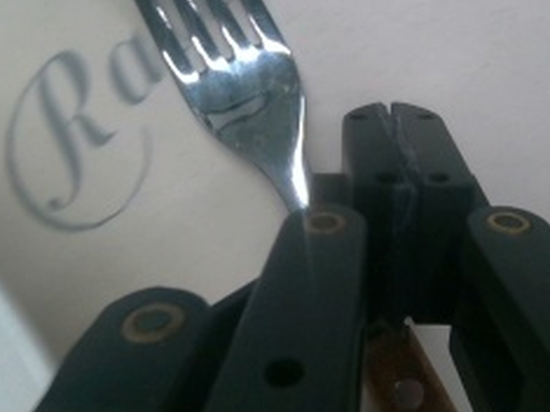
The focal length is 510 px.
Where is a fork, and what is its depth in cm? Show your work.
Position in the image: (237, 85)
Endpoints: (174, 76), (271, 24)
Size in the image = √((271 - 174)² + (76 - 24)²) = 110 px
Real size ≈ 2.4 cm
Distance = focal length × real size / size in the image = 510 × 2.4 / 110 = 11.1 cm
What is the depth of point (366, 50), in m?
0.11
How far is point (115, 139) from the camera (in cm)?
10.7
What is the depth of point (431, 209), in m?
0.08
